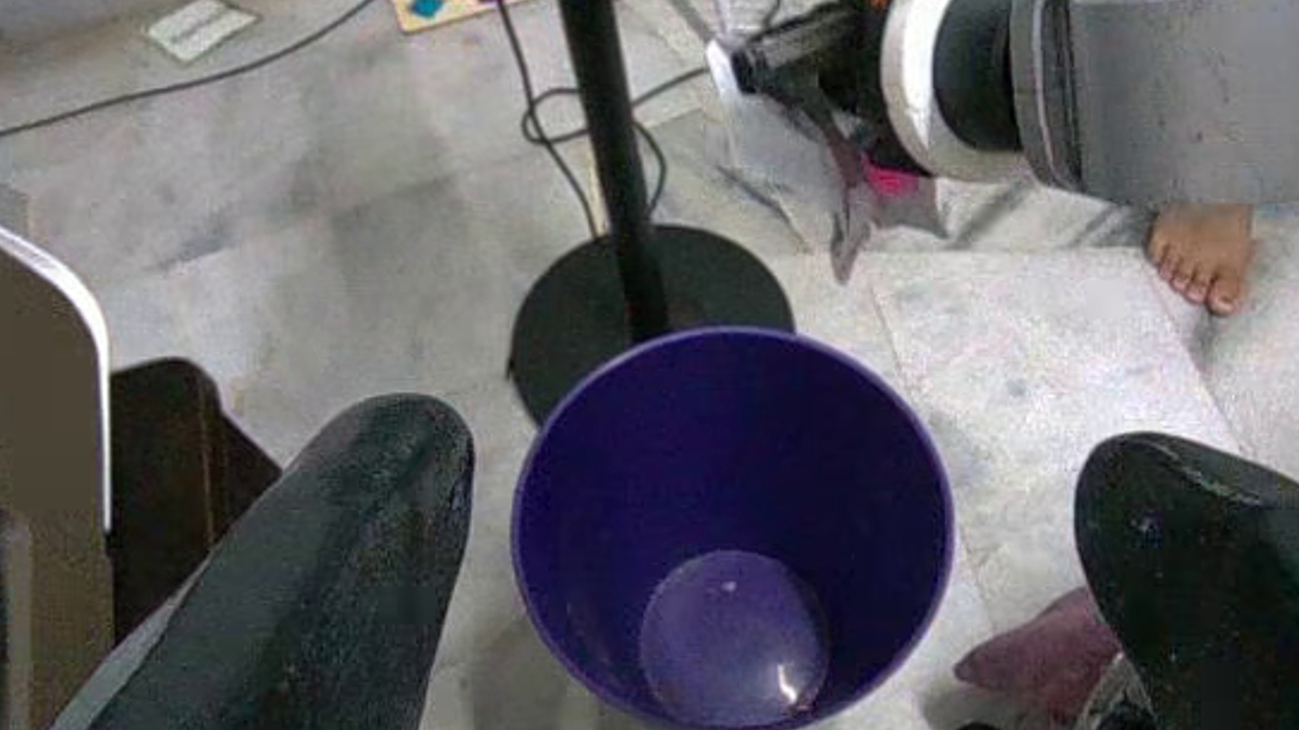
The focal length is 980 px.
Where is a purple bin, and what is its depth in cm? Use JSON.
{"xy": [733, 525], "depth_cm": 83.8}
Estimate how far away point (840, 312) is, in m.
0.997
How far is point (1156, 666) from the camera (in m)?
0.089
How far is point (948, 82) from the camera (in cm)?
25.1
